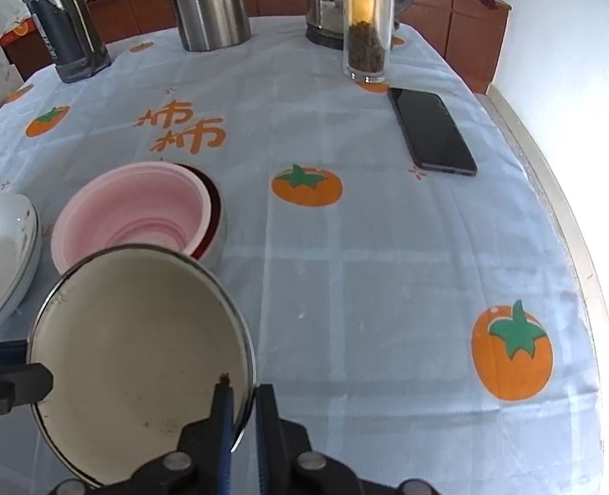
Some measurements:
1. The spot at pixel (209, 254) is how far from the camera (millimeters)? No need to be exact.
206
2. distance camera the spot at pixel (345, 358)
Answer in millimeters. No need to be exact.
224
3. Tell me which of the spot at pixel (476, 135) and the spot at pixel (46, 481) is more distant from the lens.
spot at pixel (476, 135)
4. Estimate how far from the lens the spot at pixel (452, 102) is. Answer in millimeters. No need to be exact.
436
5. Range to the spot at pixel (329, 250) (millimeters)? No need to be exact.
275
